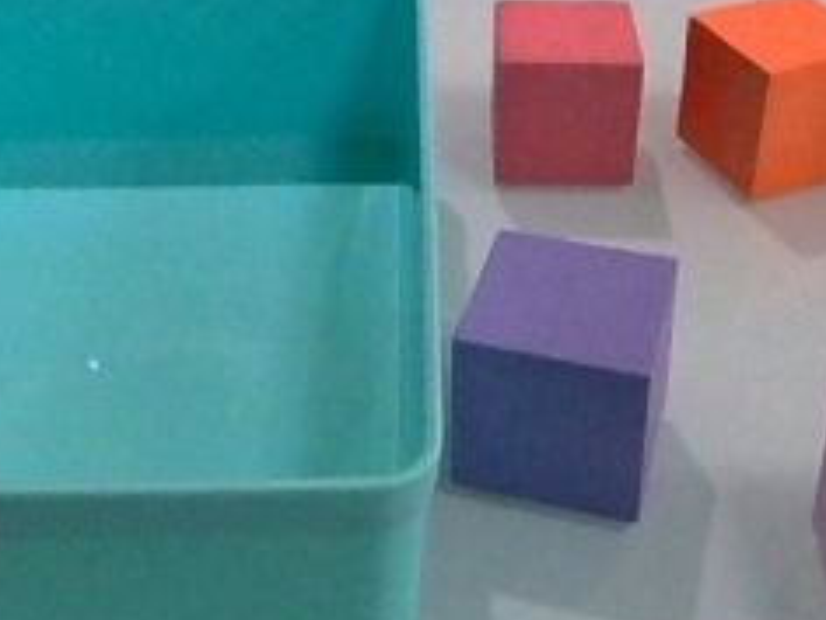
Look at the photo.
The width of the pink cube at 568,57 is 0.058 m.
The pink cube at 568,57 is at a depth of 0.562 m.
